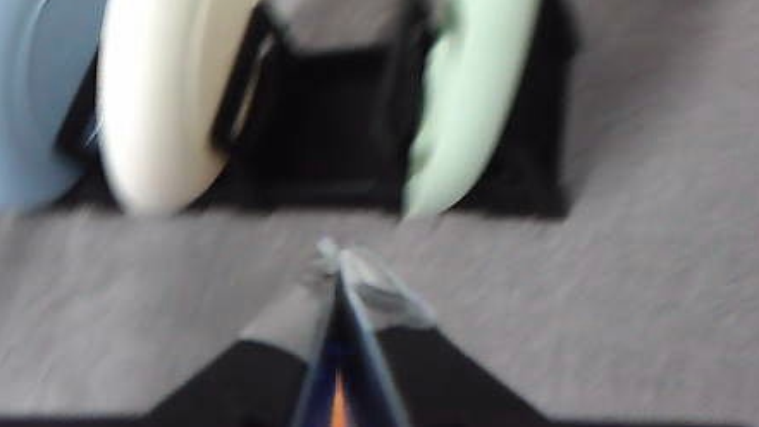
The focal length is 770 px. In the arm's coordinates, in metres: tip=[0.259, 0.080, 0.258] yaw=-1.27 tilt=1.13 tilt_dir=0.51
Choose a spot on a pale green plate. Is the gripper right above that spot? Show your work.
Pale green plate: at (482, 0)
Spot straight below the gripper: below the picture
Error right in the picture ≈ 0.023 m
Error up in the picture ≈ 0.139 m
Picture right, in the arm's axes = (cos(yaw), sin(yaw)) = (cos(-1.27), sin(-1.27)) = (0.296, -0.955)
Picture up, in the arm's axes = (-sin(yaw), cos(yaw)) = (0.955, 0.296)
Move = error right × picture right + error up × picture up = 0.023 × (0.296, -0.955) + 0.139 × (0.955, 0.296) = (0.140, 0.019) m
Goal = tip + move = (0.259, 0.080) + (0.140, 0.019) = (0.399, 0.099) m
Length of the move = √(0.140² + 0.019²) = 0.141 m
Lined up (within 0.02 m)? 0.141 ≥ 0.02, so no
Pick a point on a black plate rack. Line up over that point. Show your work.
Black plate rack: at (336, 123)
Spot straight below the gripper: below the picture
Error right in the picture ≈ -0.101 m
Error up in the picture ≈ 0.251 m
Picture right, in the arm's axes = (cos(yaw), sin(yaw)) = (cos(-1.27), sin(-1.27)) = (0.296, -0.955)
Picture up, in the arm's axes = (-sin(yaw), cos(yaw)) = (0.955, 0.296)
Move = error right × picture right + error up × picture up = -0.101 × (0.296, -0.955) + 0.251 × (0.955, 0.296) = (0.210, 0.171) m
Goal = tip + move = (0.259, 0.080) + (0.210, 0.171) = (0.469, 0.251) m
Length of the move = √(0.210² + 0.171²) = 0.271 m
Lined up to begin with (within 0.02 m)? 0.271 ≥ 0.02, so no
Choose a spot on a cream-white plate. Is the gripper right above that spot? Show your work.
Cream-white plate: at (181, 24)
Spot straight below the gripper: below the picture
Error right in the picture ≈ -0.118 m
Error up in the picture ≈ 0.201 m
Picture right, in the arm's axes = (cos(yaw), sin(yaw)) = (cos(-1.27), sin(-1.27)) = (0.296, -0.955)
Picture up, in the arm's axes = (-sin(yaw), cos(yaw)) = (0.955, 0.296)
Move = error right × picture right + error up × picture up = -0.118 × (0.296, -0.955) + 0.201 × (0.955, 0.296) = (0.157, 0.172) m
Goal = tip + move = (0.259, 0.080) + (0.157, 0.172) = (0.416, 0.252) m
Length of the move = √(0.157² + 0.172²) = 0.233 m
Lined up (within 0.02 m)? 0.233 ≥ 0.02, so no
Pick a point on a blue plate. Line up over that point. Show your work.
Blue plate: at (9, 52)
Spot straight below the gripper: below the picture
Error right in the picture ≈ -0.245 m
Error up in the picture ≈ 0.246 m
Picture right, in the arm's axes = (cos(yaw), sin(yaw)) = (cos(-1.27), sin(-1.27)) = (0.296, -0.955)
Picture up, in the arm's axes = (-sin(yaw), cos(yaw)) = (0.955, 0.296)
Move = error right × picture right + error up × picture up = -0.245 × (0.296, -0.955) + 0.246 × (0.955, 0.296) = (0.162, 0.307) m
Goal = tip + move = (0.259, 0.080) + (0.162, 0.307) = (0.421, 0.387) m
Length of the move = √(0.162² + 0.307²) = 0.347 m
Lined up to begin with (within 0.02 m)? 0.347 ≥ 0.02, so no
